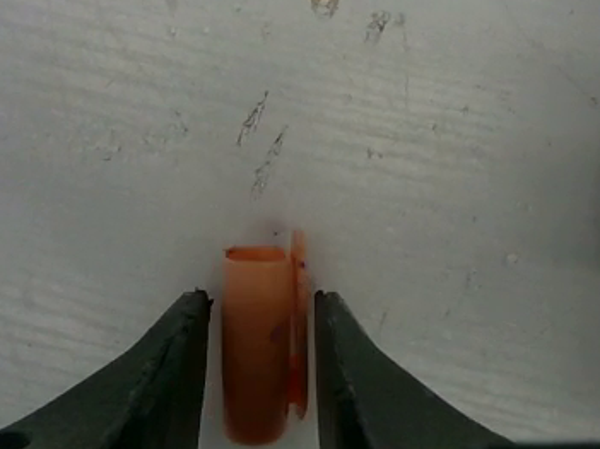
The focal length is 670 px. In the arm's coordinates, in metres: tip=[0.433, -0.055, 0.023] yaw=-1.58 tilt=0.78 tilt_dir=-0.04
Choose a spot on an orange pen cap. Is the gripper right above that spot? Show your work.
Orange pen cap: at (255, 352)
Where the gripper would land: (271, 304)
Error right in the picture ≈ -0.003 m
Error up in the picture ≈ -0.007 m
Picture right, in the arm's axes = (cos(yaw), sin(yaw)) = (cos(-1.58), sin(-1.58)) = (-0.009, -1.000)
Picture up, in the arm's axes = (-sin(yaw), cos(yaw)) = (1.000, -0.009)
Move = error right × picture right + error up × picture up = -0.003 × (-0.009, -1.000) + (-0.007) × (1.000, -0.009) = (-0.007, 0.003) m
Goal = tip + move = (0.433, -0.055) + (-0.007, 0.003) = (0.426, -0.052) m
Length of the move = √((-0.007)² + 0.003²) = 0.008 m
Lined up (within 0.02 m)? 0.008 < 0.02, so yes
